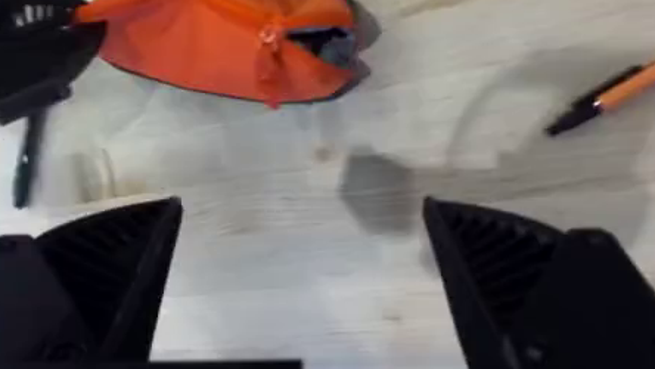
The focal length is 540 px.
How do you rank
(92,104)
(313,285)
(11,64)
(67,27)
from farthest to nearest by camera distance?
1. (92,104)
2. (313,285)
3. (67,27)
4. (11,64)

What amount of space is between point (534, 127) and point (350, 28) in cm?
13.7

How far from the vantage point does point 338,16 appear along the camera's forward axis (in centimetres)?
33.4

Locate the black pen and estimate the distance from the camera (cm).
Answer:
[25, 163], 49.1 cm

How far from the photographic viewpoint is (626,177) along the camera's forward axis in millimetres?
346

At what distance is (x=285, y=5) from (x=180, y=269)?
242 mm

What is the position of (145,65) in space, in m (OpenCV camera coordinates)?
(-0.138, -0.090, 0.399)

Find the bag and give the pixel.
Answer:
[214, 30]

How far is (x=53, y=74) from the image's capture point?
0.339 metres

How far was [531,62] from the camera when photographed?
1.172ft

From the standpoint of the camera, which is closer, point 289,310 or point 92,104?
point 289,310

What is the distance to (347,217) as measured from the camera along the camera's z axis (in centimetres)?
40.5

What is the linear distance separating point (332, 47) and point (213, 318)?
244 mm

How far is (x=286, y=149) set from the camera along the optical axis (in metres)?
0.415

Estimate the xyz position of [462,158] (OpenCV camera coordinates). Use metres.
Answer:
(0.092, -0.018, 0.375)

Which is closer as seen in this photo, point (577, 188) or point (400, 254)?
point (577, 188)

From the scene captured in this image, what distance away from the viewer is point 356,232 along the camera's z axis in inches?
15.88

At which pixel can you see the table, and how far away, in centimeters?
(303, 244), 41.7 centimeters

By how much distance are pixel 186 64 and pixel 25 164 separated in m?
0.230

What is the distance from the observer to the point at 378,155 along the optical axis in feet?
1.292
